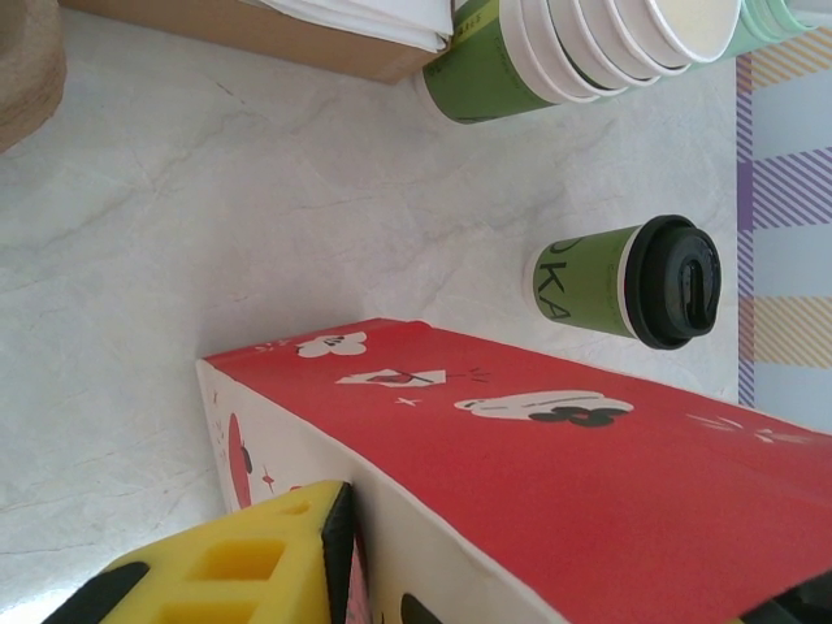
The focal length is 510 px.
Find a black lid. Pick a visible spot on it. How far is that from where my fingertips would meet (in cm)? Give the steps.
Where the fingertips would meet: at (413, 506), depth ~ 9.3 cm
Black lid: at (674, 276), depth ~ 31.5 cm
Forward = object depth - fingertip depth = 31.5 - 9.3 = 22.2 cm
Right of the fingertips ~ 16.4 cm
Down from the fingertips ~ -5.8 cm
Distance = sqrt(forward**2 + right**2 + down**2) = sqrt(22.2**2 + 16.4**2 + (-5.8)**2) = 28.2 cm
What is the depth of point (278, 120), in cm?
29.5
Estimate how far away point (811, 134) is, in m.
0.603
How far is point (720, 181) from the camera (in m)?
0.584
